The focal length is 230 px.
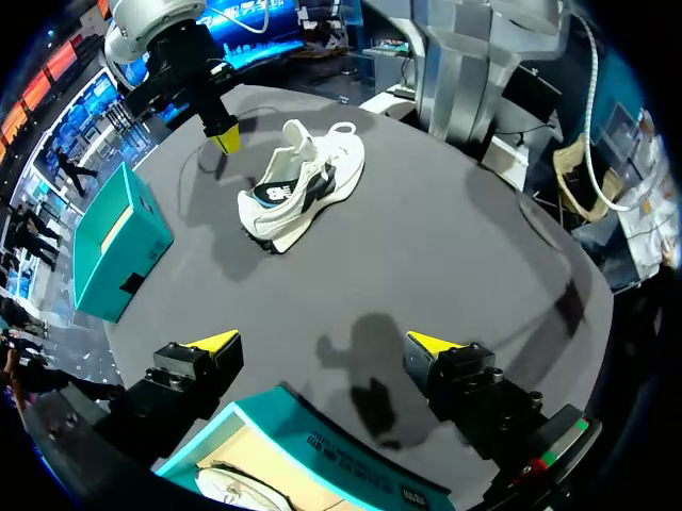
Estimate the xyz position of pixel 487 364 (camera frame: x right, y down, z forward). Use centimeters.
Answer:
(5.7, 4.1, 6.1)

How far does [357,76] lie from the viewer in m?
2.214

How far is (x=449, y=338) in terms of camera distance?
0.970ft

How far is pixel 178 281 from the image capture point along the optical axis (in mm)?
390

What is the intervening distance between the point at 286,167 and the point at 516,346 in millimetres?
511

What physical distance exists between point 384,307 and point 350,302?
0.053 m

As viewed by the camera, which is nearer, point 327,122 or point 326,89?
point 327,122

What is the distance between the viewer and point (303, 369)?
0.304 meters

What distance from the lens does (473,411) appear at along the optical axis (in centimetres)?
4.7

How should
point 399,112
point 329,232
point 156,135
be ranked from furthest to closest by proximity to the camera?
point 156,135, point 399,112, point 329,232

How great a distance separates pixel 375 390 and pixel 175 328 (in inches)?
15.05

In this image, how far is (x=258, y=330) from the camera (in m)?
0.336

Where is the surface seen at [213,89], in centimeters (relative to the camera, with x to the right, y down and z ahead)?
(-12.4, -17.1, 16.4)

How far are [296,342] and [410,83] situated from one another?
53.97 inches

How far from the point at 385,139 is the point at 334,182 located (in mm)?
214

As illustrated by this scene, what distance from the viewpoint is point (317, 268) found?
1.212 feet

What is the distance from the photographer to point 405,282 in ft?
1.121

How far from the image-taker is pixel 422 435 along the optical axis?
23.5 cm

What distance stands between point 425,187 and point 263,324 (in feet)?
1.285

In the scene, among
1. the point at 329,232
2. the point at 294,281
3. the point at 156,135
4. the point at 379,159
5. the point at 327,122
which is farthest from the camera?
the point at 156,135

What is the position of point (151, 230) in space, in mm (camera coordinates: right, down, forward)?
(-389, -50, 368)

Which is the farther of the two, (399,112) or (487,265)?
(399,112)
